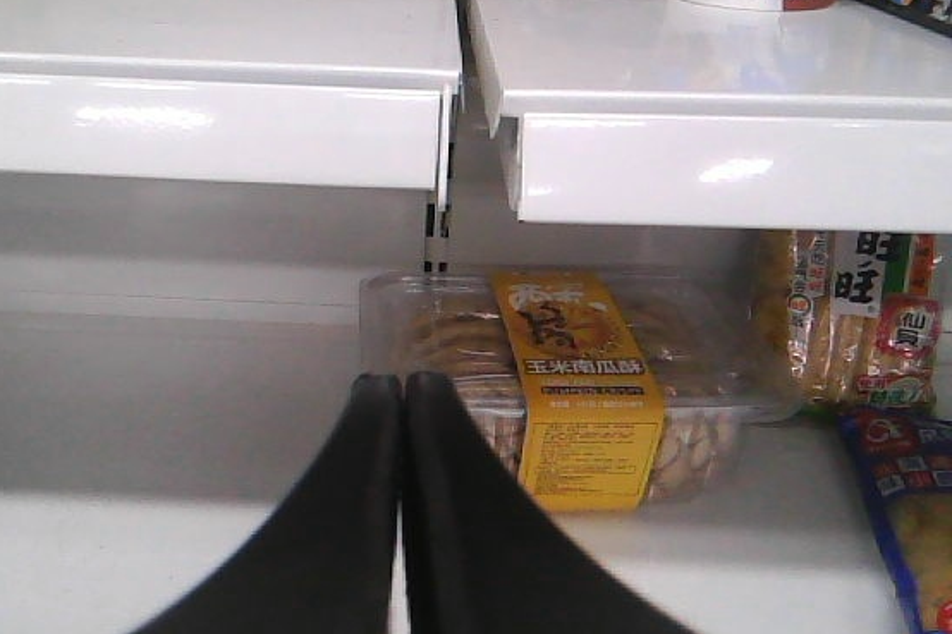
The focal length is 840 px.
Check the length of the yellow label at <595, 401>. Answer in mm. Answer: Roughly 155 mm
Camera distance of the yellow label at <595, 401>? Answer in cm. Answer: Roughly 44.3 cm
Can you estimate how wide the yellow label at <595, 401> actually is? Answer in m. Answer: Roughly 0.073 m
